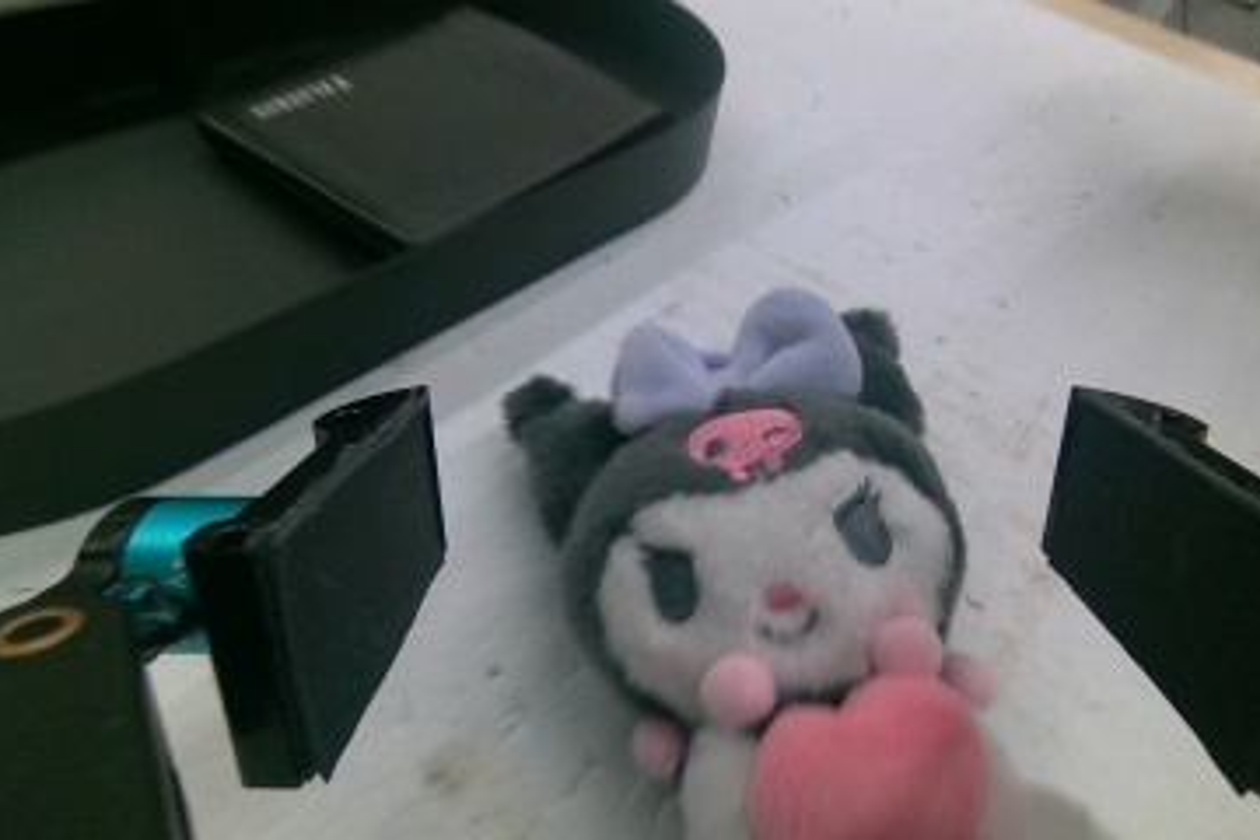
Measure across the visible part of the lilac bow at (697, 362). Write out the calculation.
Real size ≈ 4.4 cm
Opposite edges: (615, 376), (849, 337)
Size in the image = √((849 - 615)² + (376 - 337)²) = 237 px
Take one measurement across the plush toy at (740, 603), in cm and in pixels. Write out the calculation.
Real size ≈ 6.1 cm
Opposite edges: (590, 653), (959, 532)
Size in the image = √((959 - 590)² + (653 - 532)²) = 388 px
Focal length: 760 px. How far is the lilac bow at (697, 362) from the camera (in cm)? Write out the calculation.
Distance = focal length · real size / size in the image = 760 · 4.4 / 237 = 14.1 cm
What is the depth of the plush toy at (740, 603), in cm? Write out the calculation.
Distance = focal length · real size / size in the image = 760 · 6.1 / 388 = 11.9 cm
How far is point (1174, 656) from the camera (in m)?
0.079
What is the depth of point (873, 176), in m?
0.280
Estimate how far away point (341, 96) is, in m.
0.238
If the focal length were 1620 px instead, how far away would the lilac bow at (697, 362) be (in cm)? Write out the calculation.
Distance = focal length · real size / size in the image = 1620 · 4.4 / 237 = 30.1 cm
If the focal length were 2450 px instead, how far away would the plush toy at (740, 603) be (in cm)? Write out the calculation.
Distance = focal length · real size / size in the image = 2450 · 6.1 / 388 = 38.5 cm
